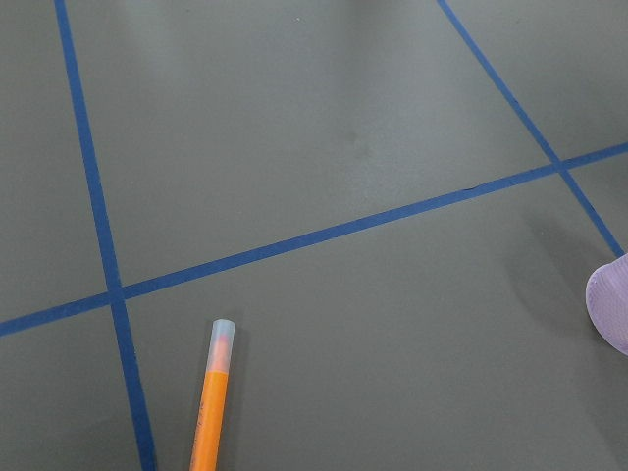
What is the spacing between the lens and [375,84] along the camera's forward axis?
1.480 feet

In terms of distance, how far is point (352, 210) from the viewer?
1.264ft

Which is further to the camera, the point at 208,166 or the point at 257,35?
the point at 257,35

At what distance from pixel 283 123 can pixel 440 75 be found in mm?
176

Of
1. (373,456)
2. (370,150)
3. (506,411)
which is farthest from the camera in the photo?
(370,150)

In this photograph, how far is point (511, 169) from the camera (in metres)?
0.422

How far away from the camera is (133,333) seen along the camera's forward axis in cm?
32.1

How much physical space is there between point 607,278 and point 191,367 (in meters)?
0.320

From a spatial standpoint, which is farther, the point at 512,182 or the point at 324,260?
the point at 512,182

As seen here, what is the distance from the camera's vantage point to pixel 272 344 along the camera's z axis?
32.7 centimetres

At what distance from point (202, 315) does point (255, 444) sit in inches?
3.78

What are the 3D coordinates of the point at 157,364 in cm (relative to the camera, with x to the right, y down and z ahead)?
(-10.8, 8.7, 31.3)

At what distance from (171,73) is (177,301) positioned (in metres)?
0.227

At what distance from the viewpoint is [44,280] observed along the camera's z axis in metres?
0.331

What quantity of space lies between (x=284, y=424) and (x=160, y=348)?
100 mm

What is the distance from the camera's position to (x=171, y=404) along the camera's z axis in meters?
0.303

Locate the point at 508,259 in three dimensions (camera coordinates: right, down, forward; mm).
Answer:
(162, 18, 379)

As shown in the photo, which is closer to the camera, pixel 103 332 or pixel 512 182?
pixel 103 332

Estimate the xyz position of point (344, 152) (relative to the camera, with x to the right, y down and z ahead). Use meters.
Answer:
(0.028, -0.077, 0.411)

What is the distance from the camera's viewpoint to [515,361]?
0.340 m

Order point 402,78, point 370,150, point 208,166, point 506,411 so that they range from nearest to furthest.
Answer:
1. point 506,411
2. point 208,166
3. point 370,150
4. point 402,78

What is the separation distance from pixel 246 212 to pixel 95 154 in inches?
5.42

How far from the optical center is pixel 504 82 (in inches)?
18.55
